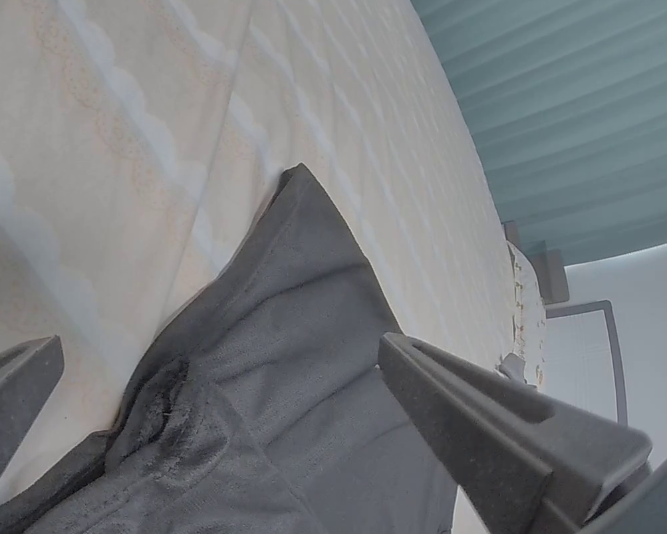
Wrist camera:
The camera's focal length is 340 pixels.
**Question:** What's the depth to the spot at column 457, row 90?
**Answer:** 144.2 cm

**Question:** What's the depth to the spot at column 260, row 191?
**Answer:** 21.0 cm

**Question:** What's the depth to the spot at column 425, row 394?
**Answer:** 8.6 cm

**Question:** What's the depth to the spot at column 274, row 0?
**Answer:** 25.3 cm

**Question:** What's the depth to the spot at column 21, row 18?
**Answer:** 7.9 cm

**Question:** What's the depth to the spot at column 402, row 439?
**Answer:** 35.9 cm

